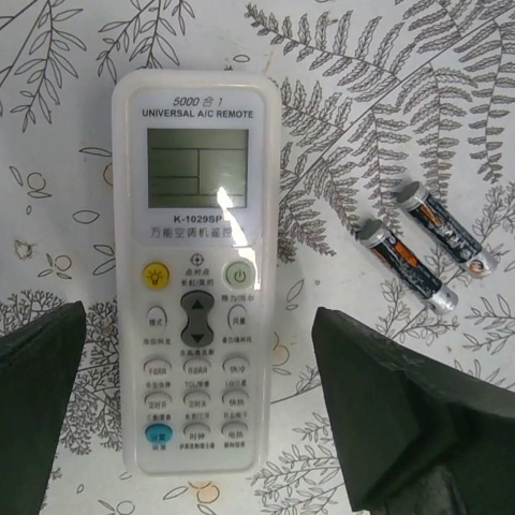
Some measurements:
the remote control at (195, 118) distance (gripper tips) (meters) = 0.062
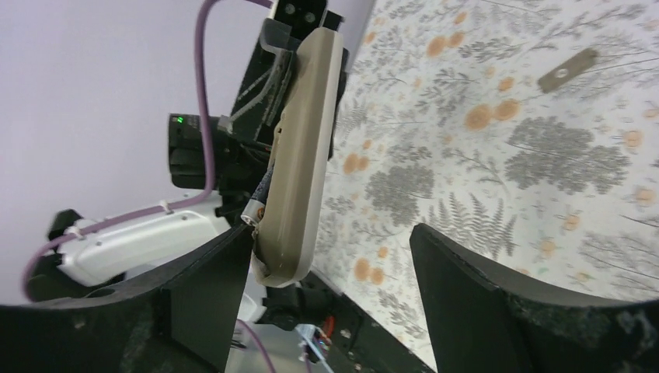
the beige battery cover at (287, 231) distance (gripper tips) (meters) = 0.026
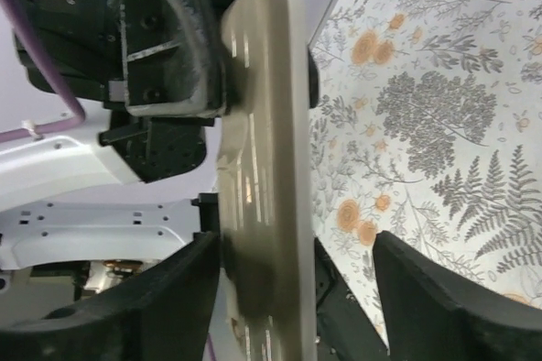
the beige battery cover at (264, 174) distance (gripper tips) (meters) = 0.042
